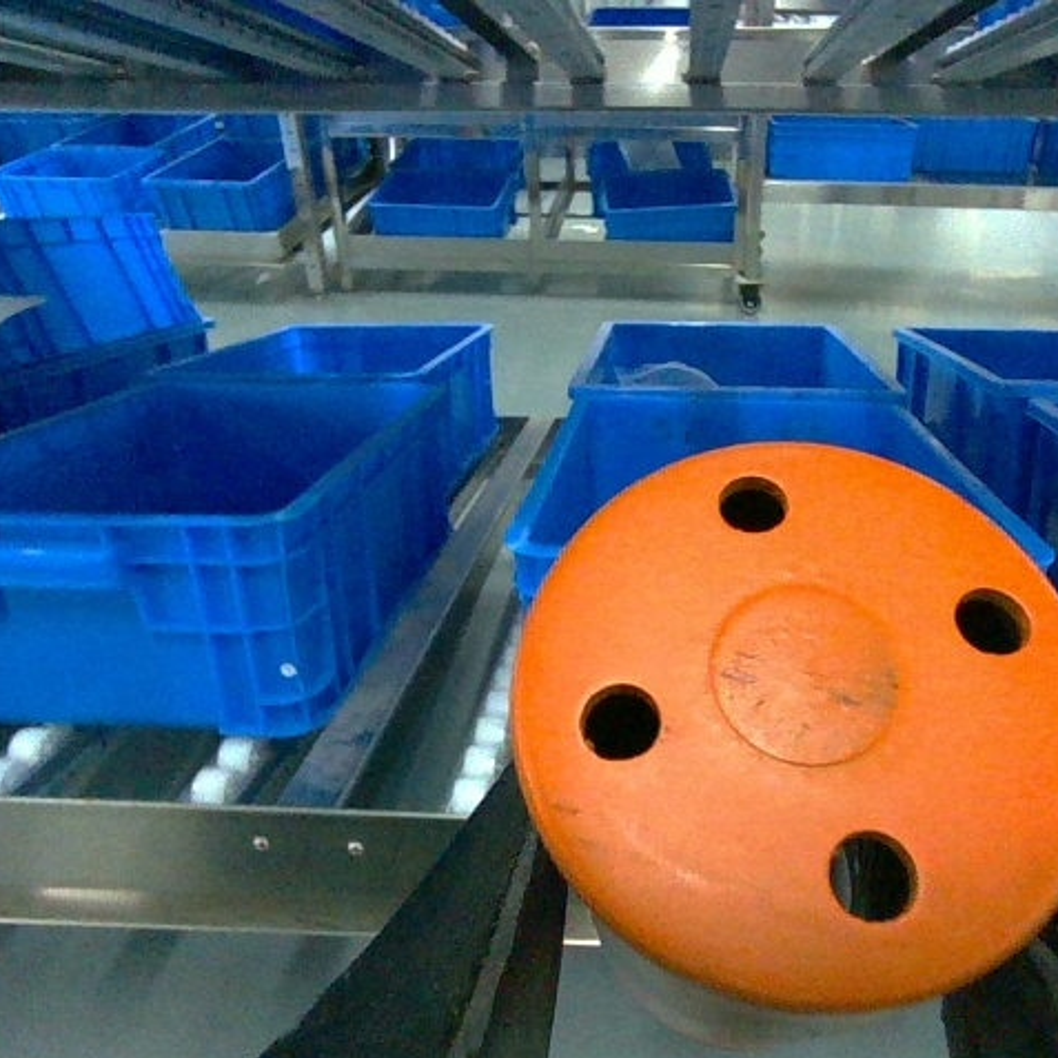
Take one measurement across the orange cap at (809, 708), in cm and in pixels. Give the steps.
Real size: about 4.2 cm
Edges: (809, 444), (809, 1010)
Apparent size = 1010 - 444 = 566 px
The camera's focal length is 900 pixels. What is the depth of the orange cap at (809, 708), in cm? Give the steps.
Distance = focal length * real size / apparent size = 900 * 4.2 / 566 = 6.7 cm
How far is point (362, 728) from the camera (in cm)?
58.2
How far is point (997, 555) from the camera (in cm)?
6.9
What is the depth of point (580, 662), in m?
0.068
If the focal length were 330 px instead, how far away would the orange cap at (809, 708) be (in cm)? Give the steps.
Distance = focal length * real size / apparent size = 330 * 4.2 / 566 = 2.4 cm
